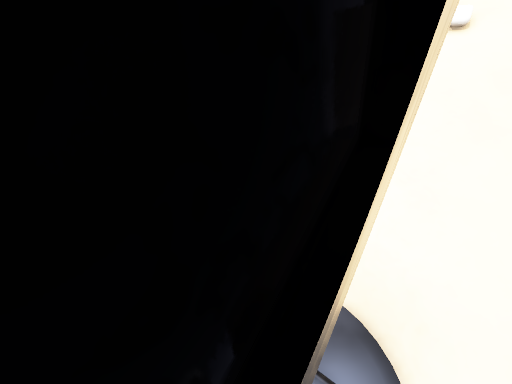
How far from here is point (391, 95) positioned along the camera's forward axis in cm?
22.0

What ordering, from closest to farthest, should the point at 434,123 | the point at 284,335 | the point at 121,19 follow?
the point at 121,19 < the point at 284,335 < the point at 434,123

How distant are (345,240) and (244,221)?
15.9cm

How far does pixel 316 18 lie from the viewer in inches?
3.64

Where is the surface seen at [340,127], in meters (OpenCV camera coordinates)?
(0.069, -0.053, 0.178)

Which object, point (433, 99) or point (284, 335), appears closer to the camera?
point (284, 335)

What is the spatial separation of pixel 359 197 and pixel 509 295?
284 mm

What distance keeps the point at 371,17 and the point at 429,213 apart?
36.2 centimetres

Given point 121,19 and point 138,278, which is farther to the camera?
point 138,278

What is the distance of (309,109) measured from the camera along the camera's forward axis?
11.6cm

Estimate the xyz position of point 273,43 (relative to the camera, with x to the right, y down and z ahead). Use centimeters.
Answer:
(0.6, -5.1, 7.4)

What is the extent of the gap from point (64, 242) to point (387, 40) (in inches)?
9.83

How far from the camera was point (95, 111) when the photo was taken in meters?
0.04

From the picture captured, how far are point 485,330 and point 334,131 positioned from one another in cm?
36.0

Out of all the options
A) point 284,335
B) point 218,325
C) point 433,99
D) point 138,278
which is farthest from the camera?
point 433,99

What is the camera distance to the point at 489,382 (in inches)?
10.43

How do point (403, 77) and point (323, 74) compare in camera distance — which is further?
point (403, 77)

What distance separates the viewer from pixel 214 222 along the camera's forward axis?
7.9 cm

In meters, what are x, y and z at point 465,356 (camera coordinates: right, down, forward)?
(0.273, 0.214, 0.282)

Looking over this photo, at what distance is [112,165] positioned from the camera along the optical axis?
0.04m

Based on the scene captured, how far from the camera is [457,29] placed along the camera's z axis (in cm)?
65.3

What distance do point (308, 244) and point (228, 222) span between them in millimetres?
155

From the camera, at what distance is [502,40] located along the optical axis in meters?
0.58
